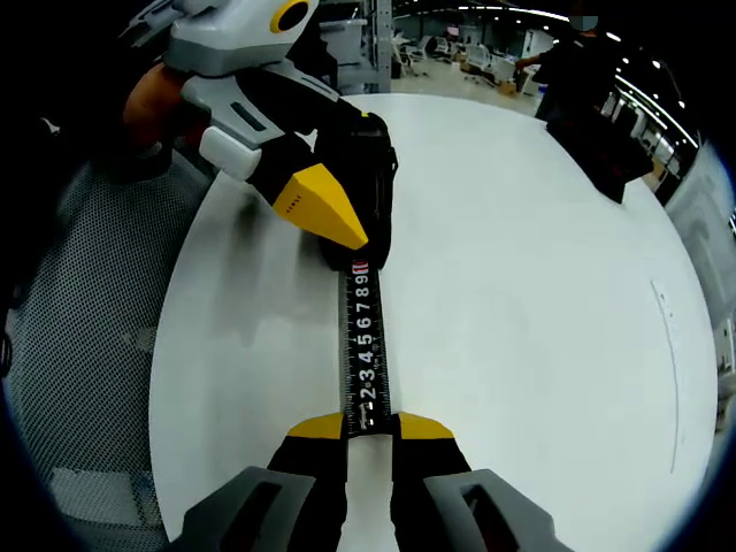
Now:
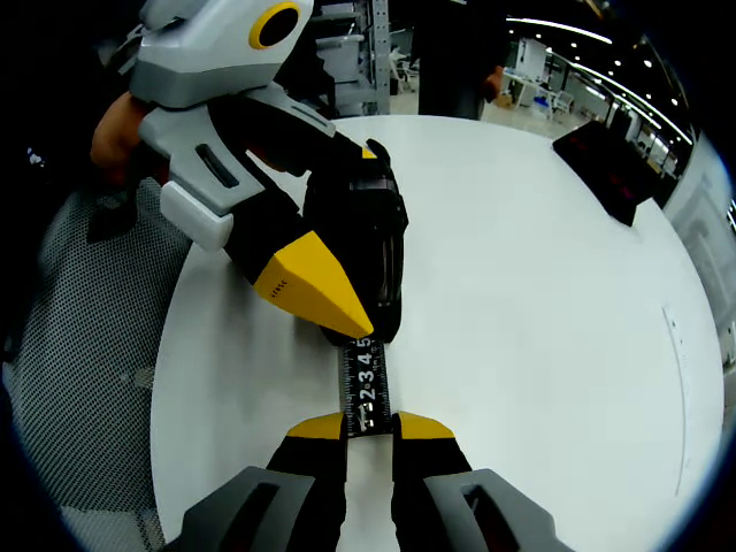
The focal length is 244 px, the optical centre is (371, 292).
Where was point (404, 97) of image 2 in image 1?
[406, 80]
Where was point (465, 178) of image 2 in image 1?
[458, 149]
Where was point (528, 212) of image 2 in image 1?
[516, 180]
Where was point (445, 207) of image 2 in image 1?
[438, 171]
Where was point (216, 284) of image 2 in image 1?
[226, 235]
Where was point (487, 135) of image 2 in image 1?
[483, 115]
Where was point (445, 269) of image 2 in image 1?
[436, 220]
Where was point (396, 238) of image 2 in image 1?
[386, 174]
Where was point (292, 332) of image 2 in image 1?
[297, 269]
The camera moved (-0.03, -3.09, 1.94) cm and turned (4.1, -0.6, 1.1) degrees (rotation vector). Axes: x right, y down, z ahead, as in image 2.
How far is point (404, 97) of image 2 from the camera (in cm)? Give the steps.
Match in image 1: (406, 80)
Lens distortion: too large to triangulate
Estimated depth ≈ 261.8 cm
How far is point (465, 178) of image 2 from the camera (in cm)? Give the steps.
Match in image 1: (458, 149)
Lens distortion: too large to triangulate
Estimated depth ≈ 25.0 cm
